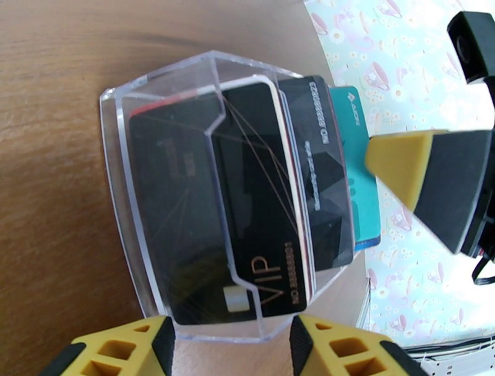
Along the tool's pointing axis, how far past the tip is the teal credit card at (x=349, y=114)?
Around 5.2cm to go.
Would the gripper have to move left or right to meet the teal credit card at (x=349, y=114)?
Pretty sure it's right.
